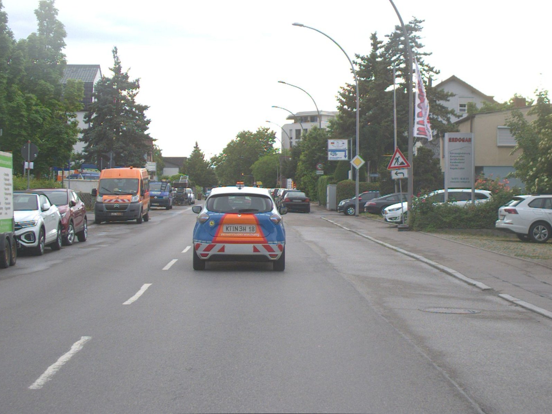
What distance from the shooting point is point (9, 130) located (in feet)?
156

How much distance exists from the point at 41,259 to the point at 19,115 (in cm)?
2061

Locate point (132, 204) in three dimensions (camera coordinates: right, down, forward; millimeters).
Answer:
(-6274, -95, 51563)

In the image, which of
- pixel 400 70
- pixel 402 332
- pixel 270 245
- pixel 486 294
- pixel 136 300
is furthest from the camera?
pixel 400 70

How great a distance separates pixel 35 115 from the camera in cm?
4525

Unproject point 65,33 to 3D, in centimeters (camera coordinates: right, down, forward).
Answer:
(-1008, -826, 5659)

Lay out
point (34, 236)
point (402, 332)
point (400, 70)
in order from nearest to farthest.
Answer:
point (402, 332)
point (34, 236)
point (400, 70)

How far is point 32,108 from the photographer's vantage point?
45.2 m

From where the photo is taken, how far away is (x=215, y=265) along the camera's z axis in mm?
22901

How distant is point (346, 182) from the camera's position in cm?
7919

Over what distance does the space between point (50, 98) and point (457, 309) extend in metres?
41.8

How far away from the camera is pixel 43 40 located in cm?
5450

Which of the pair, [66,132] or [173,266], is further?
[66,132]

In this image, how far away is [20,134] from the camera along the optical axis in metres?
45.3

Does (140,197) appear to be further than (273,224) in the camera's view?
Yes

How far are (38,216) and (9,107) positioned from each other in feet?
62.6

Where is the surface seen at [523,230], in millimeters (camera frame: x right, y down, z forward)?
(7326, 700, 34975)

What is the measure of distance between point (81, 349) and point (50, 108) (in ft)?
120

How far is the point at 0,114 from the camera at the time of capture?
45.4 m

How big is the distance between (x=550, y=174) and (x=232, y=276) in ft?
79.0

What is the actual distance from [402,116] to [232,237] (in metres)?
55.0

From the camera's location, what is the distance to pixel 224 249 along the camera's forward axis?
20817mm

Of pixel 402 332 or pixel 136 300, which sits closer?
pixel 402 332
